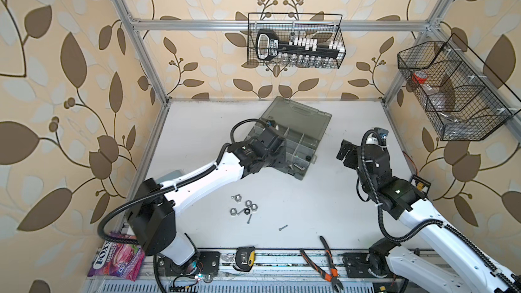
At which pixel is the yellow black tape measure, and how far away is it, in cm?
(243, 254), 74.5 cm
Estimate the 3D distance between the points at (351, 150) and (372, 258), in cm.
30.9
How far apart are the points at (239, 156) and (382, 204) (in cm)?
34.9
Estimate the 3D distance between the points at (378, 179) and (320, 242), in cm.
37.2
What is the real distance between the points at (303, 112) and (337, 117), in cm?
17.2
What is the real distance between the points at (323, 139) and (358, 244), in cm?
43.9
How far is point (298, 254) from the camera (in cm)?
78.8
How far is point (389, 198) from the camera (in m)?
0.53
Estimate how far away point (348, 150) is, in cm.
70.0
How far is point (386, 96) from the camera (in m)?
1.23
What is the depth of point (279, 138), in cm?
61.8
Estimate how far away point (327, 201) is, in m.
0.89
